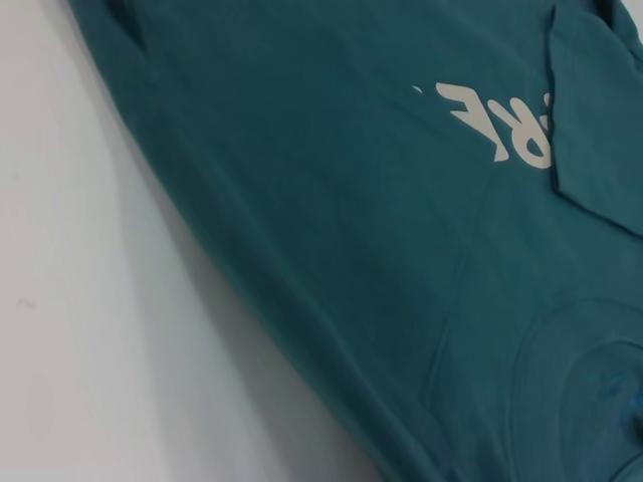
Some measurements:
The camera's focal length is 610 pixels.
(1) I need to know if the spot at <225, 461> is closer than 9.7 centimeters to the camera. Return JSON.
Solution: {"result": false}
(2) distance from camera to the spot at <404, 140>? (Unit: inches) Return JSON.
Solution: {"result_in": 12.2}
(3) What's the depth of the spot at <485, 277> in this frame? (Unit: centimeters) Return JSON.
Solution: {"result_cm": 28.7}
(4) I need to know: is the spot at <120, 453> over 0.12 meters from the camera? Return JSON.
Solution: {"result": true}
